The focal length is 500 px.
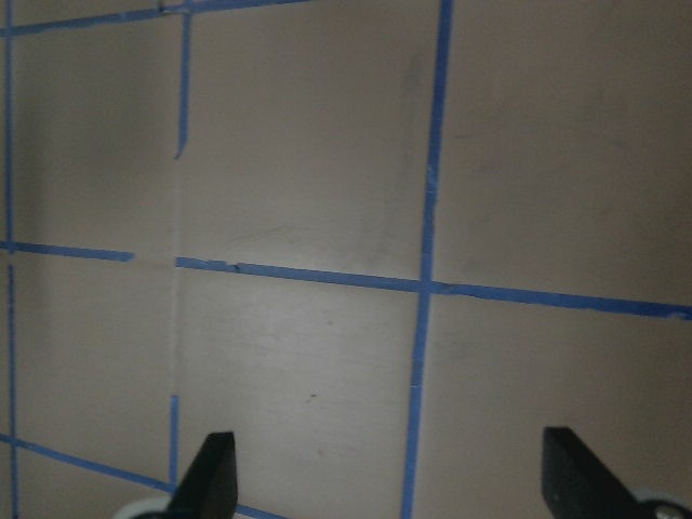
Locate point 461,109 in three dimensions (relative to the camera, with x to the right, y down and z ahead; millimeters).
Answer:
(88, -116, 386)

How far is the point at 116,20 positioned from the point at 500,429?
52.0 centimetres

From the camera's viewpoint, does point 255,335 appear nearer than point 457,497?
No

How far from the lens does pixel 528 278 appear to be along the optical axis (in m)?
0.38

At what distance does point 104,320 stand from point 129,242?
94 millimetres

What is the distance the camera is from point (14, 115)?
55.7cm

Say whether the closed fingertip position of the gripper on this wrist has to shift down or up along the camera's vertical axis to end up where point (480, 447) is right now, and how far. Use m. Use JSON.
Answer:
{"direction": "down", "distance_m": 0.094}

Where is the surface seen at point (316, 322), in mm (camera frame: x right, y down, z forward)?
(-28, 55, 450)

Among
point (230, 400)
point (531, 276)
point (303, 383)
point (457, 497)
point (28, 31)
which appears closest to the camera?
point (531, 276)

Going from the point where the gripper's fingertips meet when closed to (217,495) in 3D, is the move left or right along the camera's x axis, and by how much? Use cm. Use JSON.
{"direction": "left", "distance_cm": 4.5}

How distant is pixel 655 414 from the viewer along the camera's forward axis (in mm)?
361

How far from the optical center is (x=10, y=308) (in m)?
0.59

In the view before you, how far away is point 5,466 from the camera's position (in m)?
0.62

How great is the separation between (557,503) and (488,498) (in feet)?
1.02

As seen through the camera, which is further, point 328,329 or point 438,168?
point 328,329

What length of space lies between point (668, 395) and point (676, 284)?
0.262ft

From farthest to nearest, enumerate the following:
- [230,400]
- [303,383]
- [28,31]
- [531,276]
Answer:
[28,31] > [230,400] > [303,383] > [531,276]

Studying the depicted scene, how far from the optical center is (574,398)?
380 mm

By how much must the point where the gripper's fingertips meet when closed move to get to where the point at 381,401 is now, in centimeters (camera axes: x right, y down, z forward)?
(1.7, 6.5, 27.6)

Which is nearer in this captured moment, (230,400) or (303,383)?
(303,383)

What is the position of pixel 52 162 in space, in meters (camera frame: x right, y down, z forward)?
(-0.320, -0.107, 0.544)

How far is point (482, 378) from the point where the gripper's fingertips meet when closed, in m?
0.26

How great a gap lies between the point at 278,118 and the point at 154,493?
41.6 centimetres

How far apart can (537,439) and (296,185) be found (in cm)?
28.8

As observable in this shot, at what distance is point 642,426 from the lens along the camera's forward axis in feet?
1.20

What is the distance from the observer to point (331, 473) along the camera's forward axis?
461 millimetres

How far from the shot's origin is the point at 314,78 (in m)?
0.43
